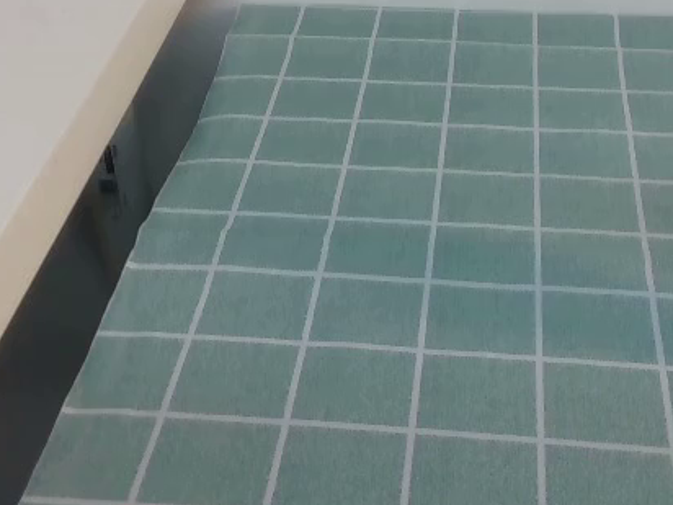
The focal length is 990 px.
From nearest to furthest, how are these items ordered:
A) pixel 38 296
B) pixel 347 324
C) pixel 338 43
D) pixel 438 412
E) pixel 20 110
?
pixel 438 412
pixel 347 324
pixel 20 110
pixel 38 296
pixel 338 43

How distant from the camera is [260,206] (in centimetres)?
48.3

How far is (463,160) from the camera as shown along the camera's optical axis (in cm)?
50.4

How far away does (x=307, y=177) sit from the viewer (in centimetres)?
49.9

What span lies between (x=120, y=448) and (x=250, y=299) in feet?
0.29

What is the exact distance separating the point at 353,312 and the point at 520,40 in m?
0.25

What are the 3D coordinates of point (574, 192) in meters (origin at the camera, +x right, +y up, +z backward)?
(0.116, 0.030, -0.481)

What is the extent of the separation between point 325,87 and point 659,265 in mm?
218

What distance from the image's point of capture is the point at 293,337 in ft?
1.37

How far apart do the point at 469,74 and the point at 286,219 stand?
16.0 centimetres

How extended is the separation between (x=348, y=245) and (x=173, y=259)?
0.08 metres

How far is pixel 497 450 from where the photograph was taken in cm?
37.0

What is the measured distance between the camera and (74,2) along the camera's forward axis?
53.0 cm

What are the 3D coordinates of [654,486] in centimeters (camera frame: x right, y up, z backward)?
(11.4, -8.4, -35.4)

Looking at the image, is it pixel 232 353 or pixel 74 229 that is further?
pixel 74 229

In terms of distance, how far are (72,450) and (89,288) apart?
0.526 ft

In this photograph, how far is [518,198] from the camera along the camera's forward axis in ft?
1.57

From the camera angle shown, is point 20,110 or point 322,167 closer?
point 20,110

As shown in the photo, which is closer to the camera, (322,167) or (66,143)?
(66,143)

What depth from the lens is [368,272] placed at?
1.463 ft

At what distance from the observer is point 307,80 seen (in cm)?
56.7

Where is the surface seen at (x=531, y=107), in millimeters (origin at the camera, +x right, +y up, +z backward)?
(107, 80, -537)

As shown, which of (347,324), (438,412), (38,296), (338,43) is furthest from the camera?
(338,43)
